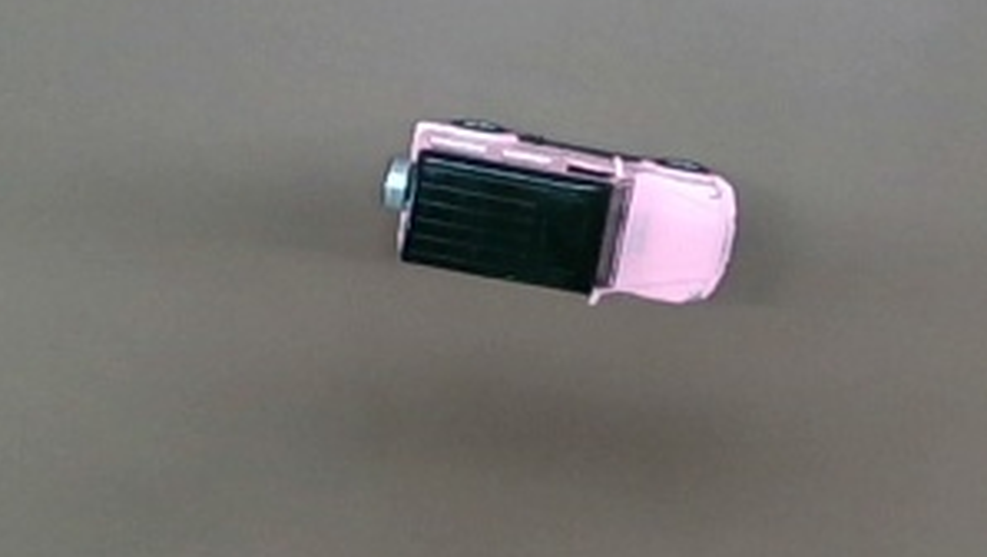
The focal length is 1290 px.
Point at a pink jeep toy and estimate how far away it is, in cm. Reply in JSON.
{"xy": [495, 203], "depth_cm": 45.9}
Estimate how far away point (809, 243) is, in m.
0.51
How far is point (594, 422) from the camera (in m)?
0.52
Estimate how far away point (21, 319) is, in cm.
50.9
